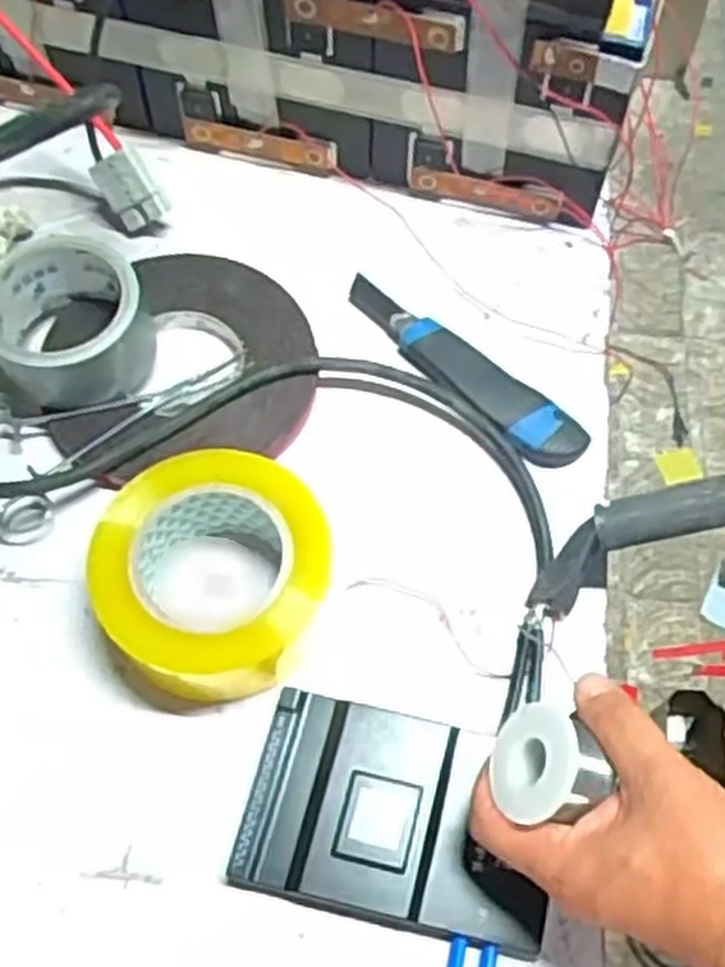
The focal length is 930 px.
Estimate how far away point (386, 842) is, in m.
0.479
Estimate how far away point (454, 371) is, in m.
0.604
